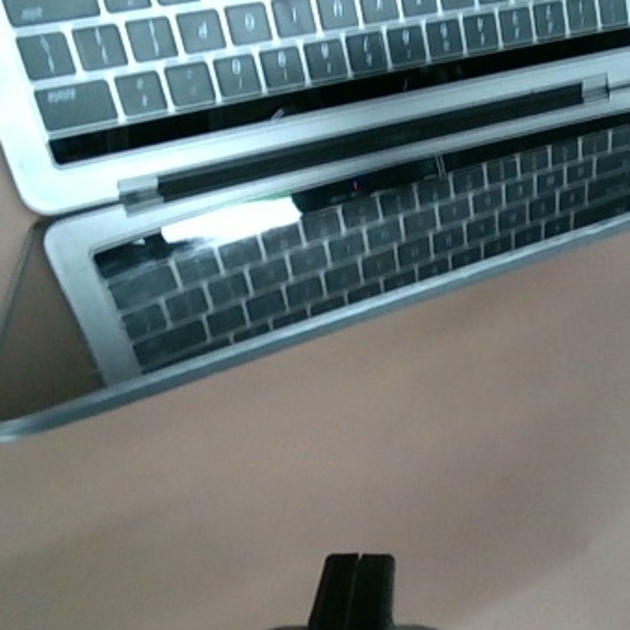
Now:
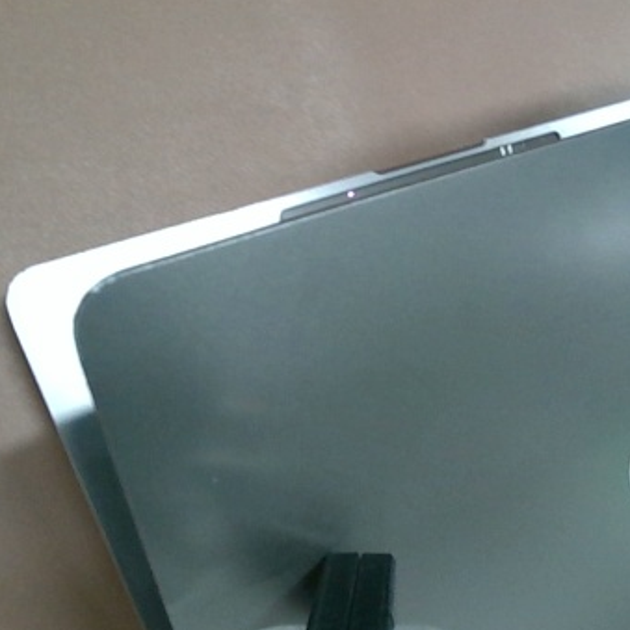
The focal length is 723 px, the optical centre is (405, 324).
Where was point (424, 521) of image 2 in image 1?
out of view
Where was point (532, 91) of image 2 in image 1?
out of view
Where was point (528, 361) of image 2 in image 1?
out of view
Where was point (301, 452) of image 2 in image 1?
out of view
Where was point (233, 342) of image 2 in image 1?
out of view
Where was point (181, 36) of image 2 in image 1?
out of view
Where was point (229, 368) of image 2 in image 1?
out of view
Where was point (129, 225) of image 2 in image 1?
out of view
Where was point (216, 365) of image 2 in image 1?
out of view
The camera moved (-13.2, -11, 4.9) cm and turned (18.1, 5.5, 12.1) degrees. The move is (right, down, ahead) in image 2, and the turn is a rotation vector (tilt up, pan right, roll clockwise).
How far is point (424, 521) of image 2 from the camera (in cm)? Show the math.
Match in image 1: out of view, so can't triangulate
Depth by eye: about 18.9 cm
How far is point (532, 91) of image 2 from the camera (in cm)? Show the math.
Match in image 1: out of view, so can't triangulate
Depth by eye: about 30.8 cm
